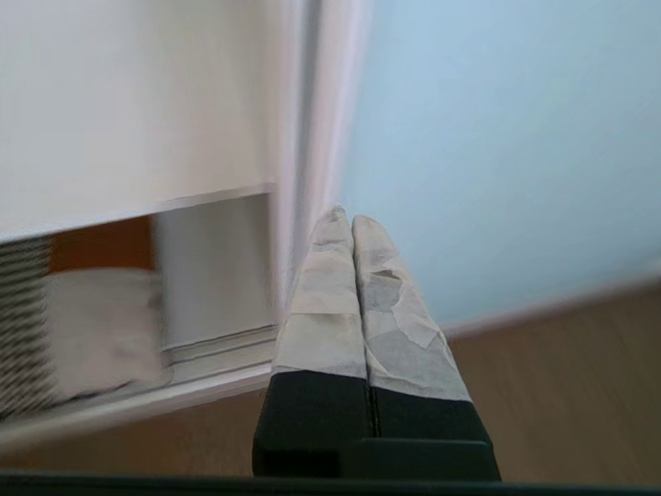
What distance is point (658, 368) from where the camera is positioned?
3.419 feet

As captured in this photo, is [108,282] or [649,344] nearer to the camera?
[108,282]

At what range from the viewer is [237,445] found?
2.830 ft

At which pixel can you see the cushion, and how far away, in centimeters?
(91, 323), 73.7 centimeters

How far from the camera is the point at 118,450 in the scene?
2.729 feet

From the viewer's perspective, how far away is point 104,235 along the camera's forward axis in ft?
2.766

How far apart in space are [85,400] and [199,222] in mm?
435

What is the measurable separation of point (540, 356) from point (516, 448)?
22.4 cm

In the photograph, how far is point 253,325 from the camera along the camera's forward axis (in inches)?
35.67

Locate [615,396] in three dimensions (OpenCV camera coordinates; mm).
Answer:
(631, 329, 1000)

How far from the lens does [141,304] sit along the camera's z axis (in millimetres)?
780

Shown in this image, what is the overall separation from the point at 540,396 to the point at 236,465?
26.25 inches

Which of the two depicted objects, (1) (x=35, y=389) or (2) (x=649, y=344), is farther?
(2) (x=649, y=344)

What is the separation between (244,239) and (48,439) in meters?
0.554

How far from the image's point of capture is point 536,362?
1026 millimetres

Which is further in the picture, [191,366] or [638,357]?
[638,357]

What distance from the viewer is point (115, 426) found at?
85.0 cm

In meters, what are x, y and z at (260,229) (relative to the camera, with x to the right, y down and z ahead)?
(-0.163, -0.043, 1.020)
